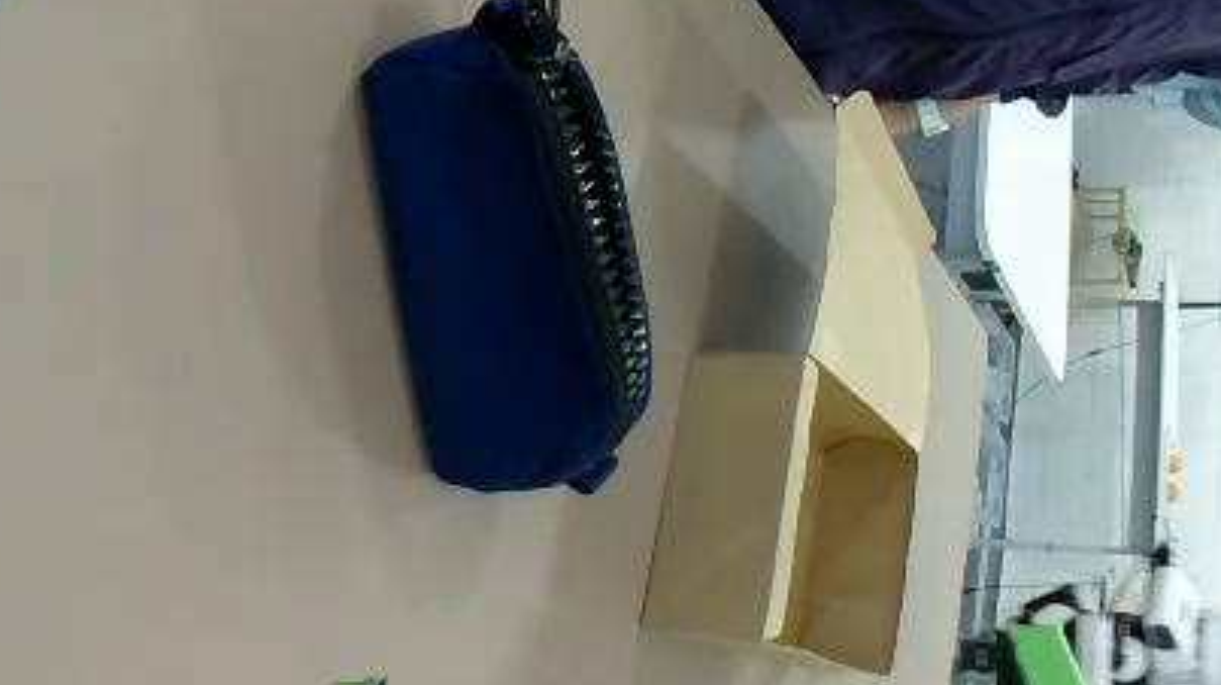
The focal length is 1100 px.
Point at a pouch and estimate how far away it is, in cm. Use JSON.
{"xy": [504, 262], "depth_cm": 46.1}
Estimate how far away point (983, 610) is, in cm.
412.7
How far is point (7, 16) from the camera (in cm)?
31.3
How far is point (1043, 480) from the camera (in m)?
4.222
